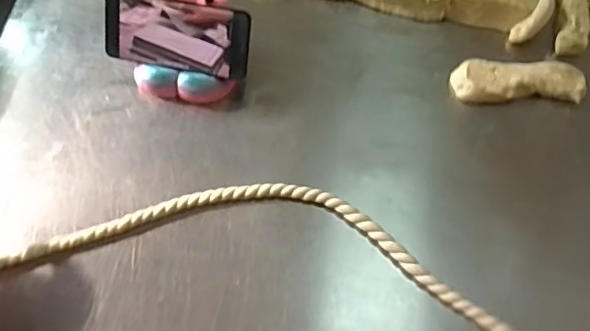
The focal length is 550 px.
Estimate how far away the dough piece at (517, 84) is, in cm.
61.0
